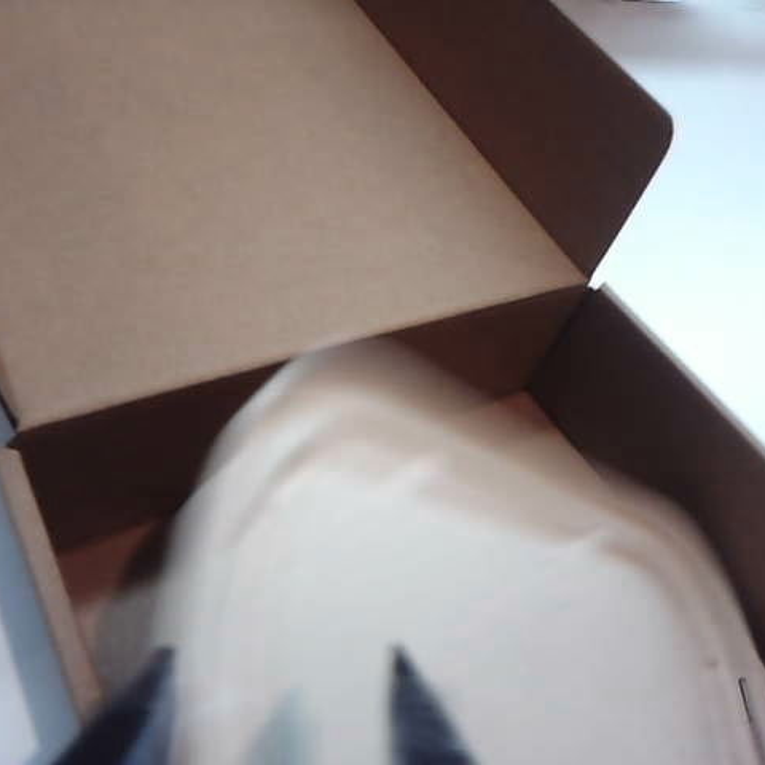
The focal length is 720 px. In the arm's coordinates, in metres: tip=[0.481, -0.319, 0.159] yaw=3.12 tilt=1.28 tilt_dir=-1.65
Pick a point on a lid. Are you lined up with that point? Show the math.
Lid: at (166, 195)
Where the gripper would land if lowered straight down: below the image
Error right in the image: about -0.045 m
Error up in the image: about 0.160 m
Image right, in the arm's axes = (cos(yaw), sin(yaw)) = (cos(3.12), sin(3.12)) = (-1.000, 0.022)
Image up, in the arm's axes = (-sin(yaw), cos(yaw)) = (-0.022, -1.000)
Move = error right * image right + error up * image up = -0.045 * (-1.000, 0.022) + 0.160 * (-0.022, -1.000) = (0.041, -0.161) m
Goal = tip + move = (0.481, -0.319) + (0.041, -0.161) = (0.522, -0.480) m
Length of the move = sqrt(0.041^2 + (-0.161)^2) = 0.166 m
Lined up (within 0.02 m)? 0.166 >= 0.02, so no
